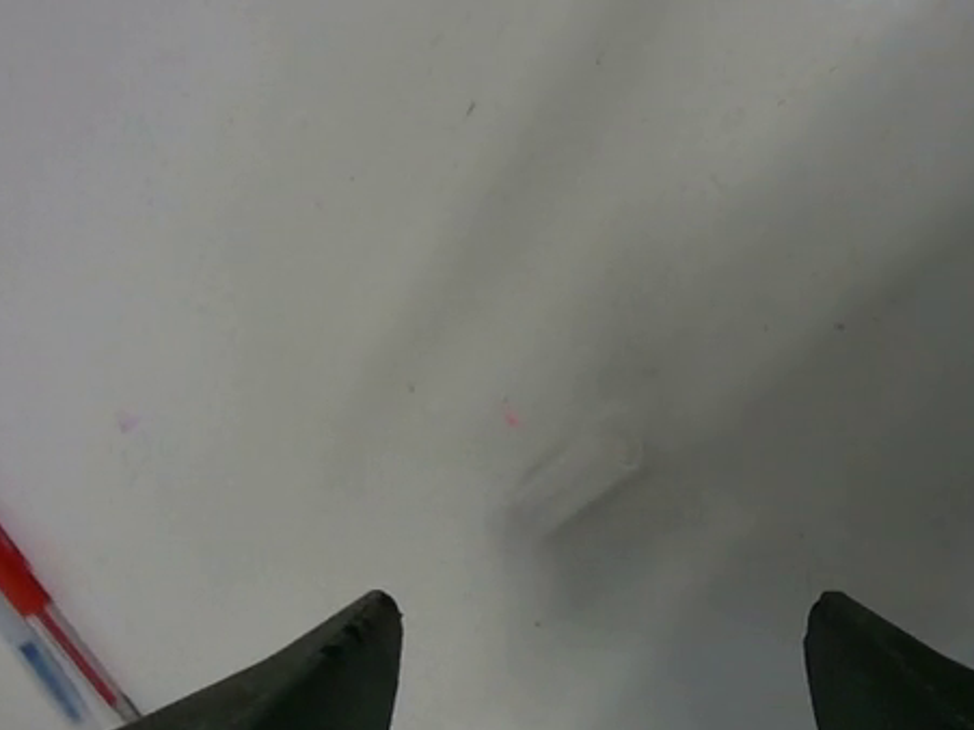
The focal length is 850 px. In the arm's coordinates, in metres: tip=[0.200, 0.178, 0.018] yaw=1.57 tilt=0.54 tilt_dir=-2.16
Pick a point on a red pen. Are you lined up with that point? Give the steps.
Red pen: pixel (3, 562)
Where the gripper would land: (676, 514)
Offset right in the picture ≈ -0.256 m
Offset up in the picture ≈ -0.089 m
Picture right, in the arm's axes = (cos(yaw), sin(yaw)) = (cos(1.57), sin(1.57)) = (0.001, 1.000)
Picture up, in the arm's axes = (-sin(yaw), cos(yaw)) = (-1.000, 0.001)
Move = offset right × picture right + offset up × picture up = -0.256 × (0.001, 1.000) + (-0.089) × (-1.000, 0.001) = (0.089, -0.256) m
New position = tip + move = (0.200, 0.178) + (0.089, -0.256) = (0.289, -0.078) m
Length of the move = √(0.089² + (-0.256)²) = 0.271 m
Lined up (within 0.02 m)? 0.271 ≥ 0.02, so no
